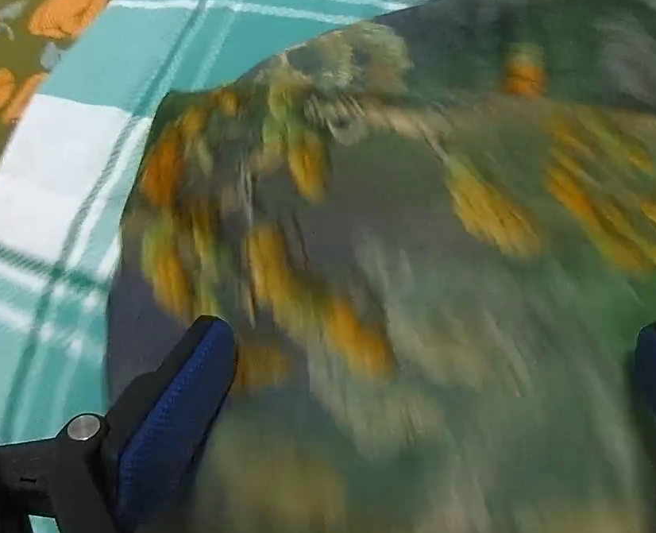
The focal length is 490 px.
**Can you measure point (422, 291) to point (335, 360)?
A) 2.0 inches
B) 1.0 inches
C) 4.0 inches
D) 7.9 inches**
B) 1.0 inches

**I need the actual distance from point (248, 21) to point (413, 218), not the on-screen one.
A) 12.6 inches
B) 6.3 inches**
B) 6.3 inches

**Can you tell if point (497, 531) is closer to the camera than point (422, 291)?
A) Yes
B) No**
A) Yes

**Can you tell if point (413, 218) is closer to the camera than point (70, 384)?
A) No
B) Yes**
B) Yes

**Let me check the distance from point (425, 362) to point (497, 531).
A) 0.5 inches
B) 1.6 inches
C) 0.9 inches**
B) 1.6 inches

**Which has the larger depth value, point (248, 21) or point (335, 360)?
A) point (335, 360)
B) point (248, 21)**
B) point (248, 21)

